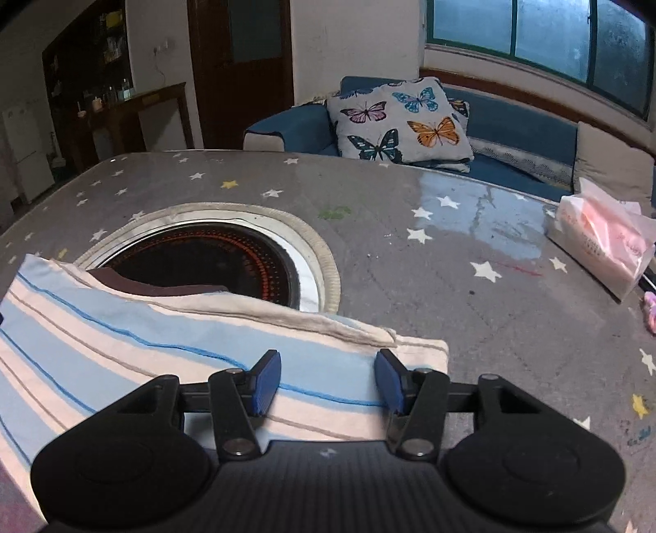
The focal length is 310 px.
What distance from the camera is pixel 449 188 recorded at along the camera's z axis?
0.36m

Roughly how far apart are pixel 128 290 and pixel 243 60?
240.9 centimetres

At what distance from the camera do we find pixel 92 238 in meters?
0.30

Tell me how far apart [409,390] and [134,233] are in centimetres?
33.8

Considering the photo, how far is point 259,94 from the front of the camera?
191.9cm

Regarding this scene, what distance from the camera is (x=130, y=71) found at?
183.6 centimetres

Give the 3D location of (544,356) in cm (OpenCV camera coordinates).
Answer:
(15.0, 5.1, 16.8)

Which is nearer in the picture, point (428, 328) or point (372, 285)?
point (428, 328)

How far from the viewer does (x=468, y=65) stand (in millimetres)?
1525

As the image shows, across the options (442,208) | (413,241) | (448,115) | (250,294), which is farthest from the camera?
(448,115)

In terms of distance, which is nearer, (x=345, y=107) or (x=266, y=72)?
(x=345, y=107)

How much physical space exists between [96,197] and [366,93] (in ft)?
4.27

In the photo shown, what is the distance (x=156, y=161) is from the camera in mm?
497

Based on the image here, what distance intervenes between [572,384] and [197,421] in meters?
0.23

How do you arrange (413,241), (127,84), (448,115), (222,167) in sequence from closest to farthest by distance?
(413,241) → (222,167) → (448,115) → (127,84)

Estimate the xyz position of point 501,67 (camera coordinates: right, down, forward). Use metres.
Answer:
(1.193, -1.484, 1.440)

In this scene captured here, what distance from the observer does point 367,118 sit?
1.21 meters

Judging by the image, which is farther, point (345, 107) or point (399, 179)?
point (345, 107)

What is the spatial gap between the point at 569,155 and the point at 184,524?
1.88 meters

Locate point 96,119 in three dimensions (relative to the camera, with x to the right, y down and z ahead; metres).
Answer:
(-1.592, -1.130, 1.411)

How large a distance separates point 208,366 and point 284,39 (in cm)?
204.1

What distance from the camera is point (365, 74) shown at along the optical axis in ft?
4.87

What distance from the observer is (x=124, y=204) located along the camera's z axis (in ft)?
1.18
